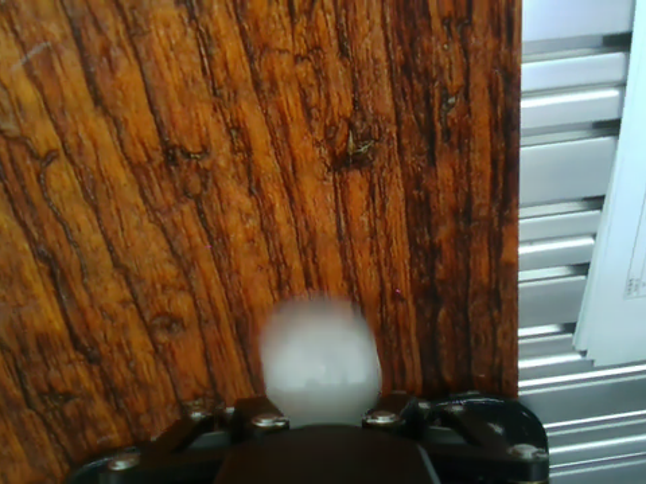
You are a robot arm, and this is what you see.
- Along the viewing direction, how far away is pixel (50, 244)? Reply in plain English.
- Around 28.9 cm.
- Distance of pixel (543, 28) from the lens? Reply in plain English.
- Maybe 25.6 cm.
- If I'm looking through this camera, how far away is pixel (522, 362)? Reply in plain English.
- About 35.4 cm.
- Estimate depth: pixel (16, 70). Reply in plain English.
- Depth: 24.9 cm.
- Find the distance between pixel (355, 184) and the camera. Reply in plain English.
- 28.6 cm from the camera.
